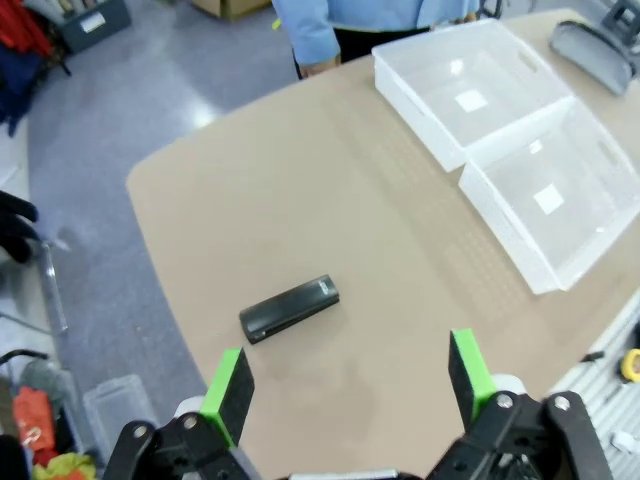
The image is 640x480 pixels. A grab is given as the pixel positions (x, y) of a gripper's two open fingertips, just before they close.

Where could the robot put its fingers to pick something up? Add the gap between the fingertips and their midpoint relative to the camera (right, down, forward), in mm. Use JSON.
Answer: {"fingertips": [[278, 291], [298, 331]], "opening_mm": 53, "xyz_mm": [-39, 75, 415]}

